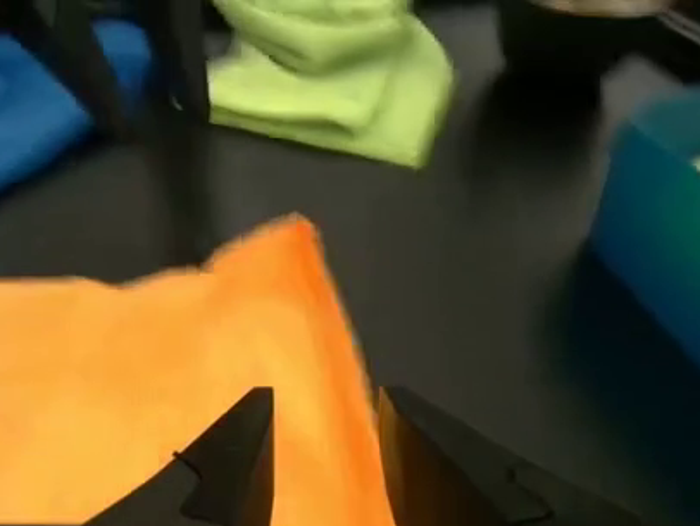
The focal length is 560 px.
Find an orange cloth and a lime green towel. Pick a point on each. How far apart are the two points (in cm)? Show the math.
Orange cloth: pixel (30, 381), depth ≈ 21.8 cm
Lime green towel: pixel (331, 78), depth ≈ 37.0 cm
Offset in the image plane ≈ 22.7 cm
Depth offset = 37.0 − 21.8 = 15.2 cm
Total distance = √(offset in the image plane² + depth offset²) = √(22.7² + 15.2²) = 27.3 cm
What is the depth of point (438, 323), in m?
0.242
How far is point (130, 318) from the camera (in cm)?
23.8
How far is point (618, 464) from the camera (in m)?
0.198
